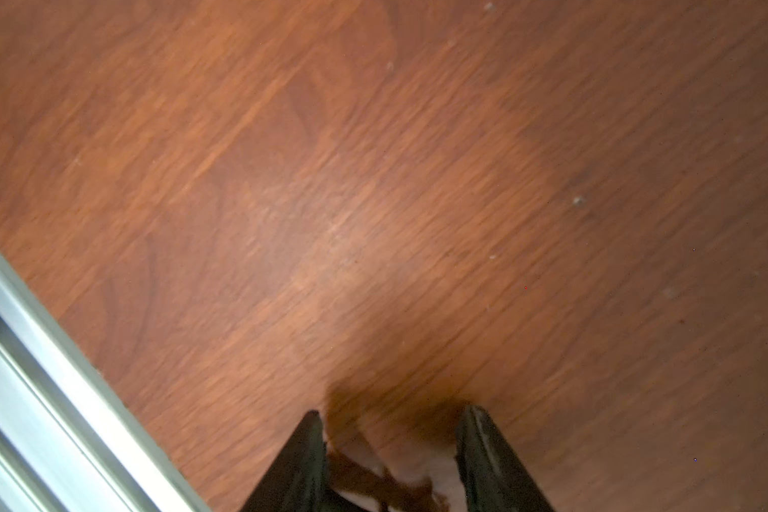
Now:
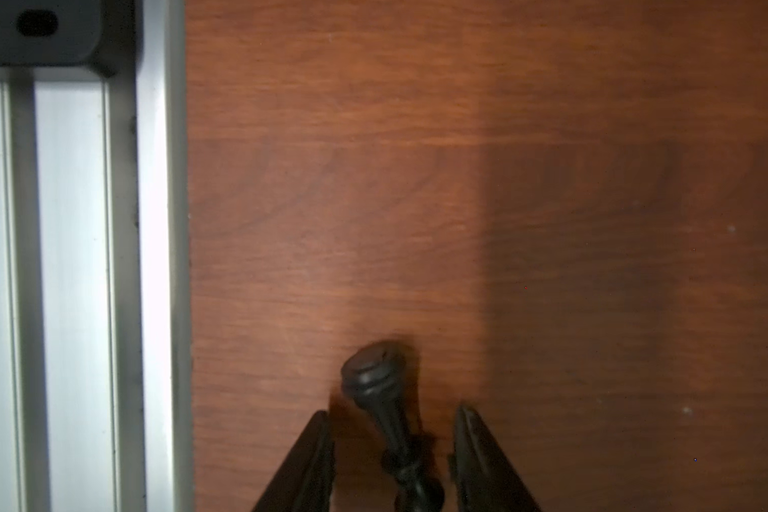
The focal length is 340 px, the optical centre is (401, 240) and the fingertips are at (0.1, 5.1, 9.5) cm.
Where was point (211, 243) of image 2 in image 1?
[126, 379]
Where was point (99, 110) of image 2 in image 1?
out of view
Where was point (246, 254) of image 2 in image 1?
[152, 367]
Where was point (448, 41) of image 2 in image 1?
[150, 83]
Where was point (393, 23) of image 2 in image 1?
[107, 109]
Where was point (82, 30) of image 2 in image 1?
out of view
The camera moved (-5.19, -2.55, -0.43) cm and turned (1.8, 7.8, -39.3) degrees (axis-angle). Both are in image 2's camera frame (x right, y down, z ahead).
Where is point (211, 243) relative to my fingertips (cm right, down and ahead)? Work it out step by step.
In image 1: (126, 379)
Lens distortion: small
Corrected for the turn = (126, 379) rotated by (-1.8, -7.8, 39.3) degrees = (4, 157)
Shift in x = 4 − 211 = -207 px
Pixels from centre = 4 − 401 = -397 px
Depth = (focal length × move right − pixels from centre × move ahead) ÷ shift = (340 × (-5.19) − (-397) × (-0.43)) ÷ (-207) = (-1764.6 − 170.71) ÷ (-207) = -1935.31 ÷ (-207) = 9.3 cm
Right of the camera = (x − centre x) × depth ÷ focal length = (211 − 401) × 9.3 ÷ 340 = -5.2 cm
Down from the camera = (y − centre y) × depth ÷ focal length = (243 − 240) × 9.3 ÷ 340 = 0.1 cm
From the fingertips = (right, down, depth) − fingertips = (-5.2, 0.1, 9.3) − (0.1, 5.1, 9.5) = (-5.3, -5.0, -0.2) cm
Would closing now pinch that exact spot? no
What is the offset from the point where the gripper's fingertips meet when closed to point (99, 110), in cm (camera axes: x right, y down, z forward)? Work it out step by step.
In image 1: out of view, so can't triangulate
Depth ≈ 9.6 cm
Right of the camera ≈ -8.5 cm
Down from the camera ≈ -3.4 cm
From the fingertips = (right, down, depth) − fingertips = (-8.5, -3.4, 9.6) − (0.1, 5.1, 9.5) = (-8.6, -8.5, 0.1) cm
Would closing now pinch that exact spot? no
